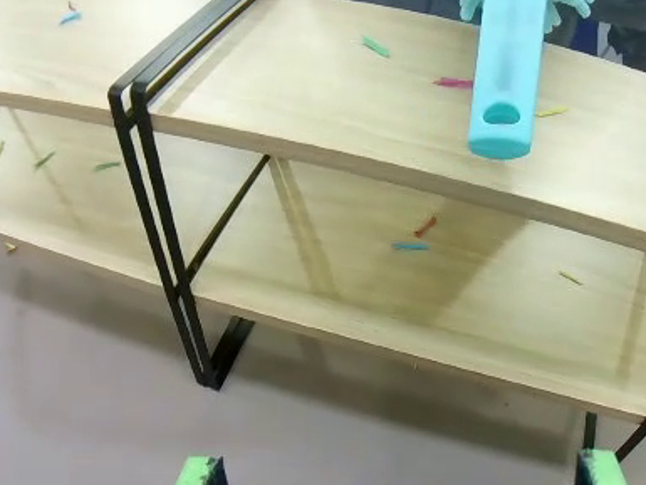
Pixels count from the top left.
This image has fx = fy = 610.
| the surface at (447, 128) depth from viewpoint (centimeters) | 36 |
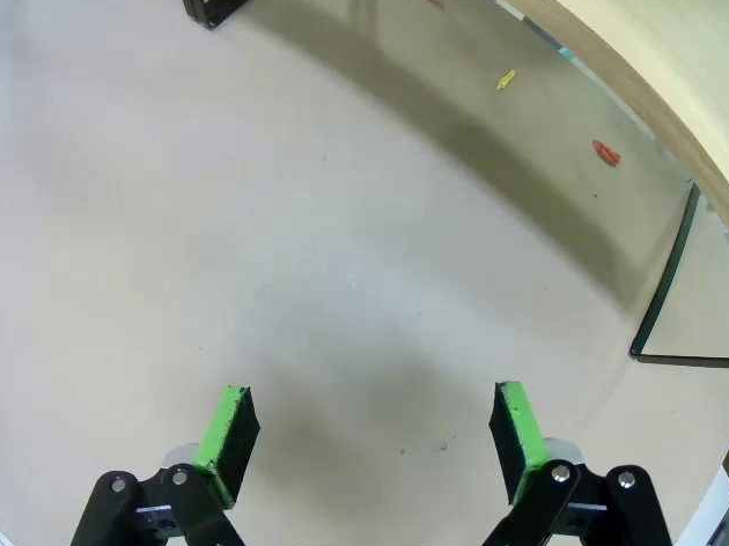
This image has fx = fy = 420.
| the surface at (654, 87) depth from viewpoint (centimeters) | 11 |
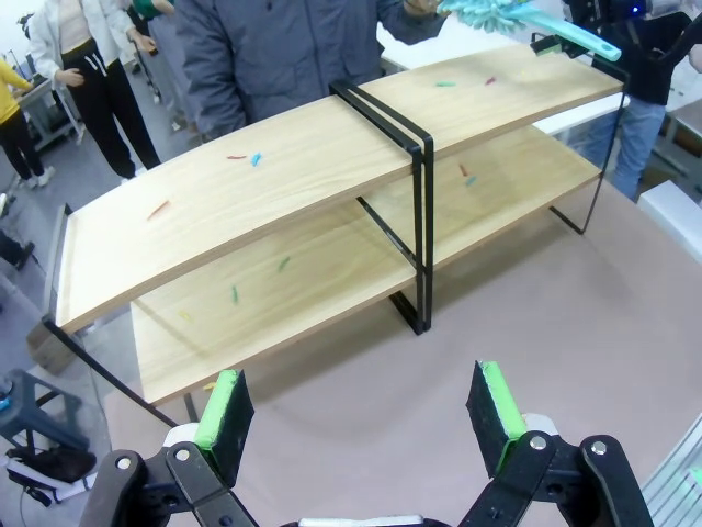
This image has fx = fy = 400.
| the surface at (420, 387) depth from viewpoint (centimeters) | 59 |
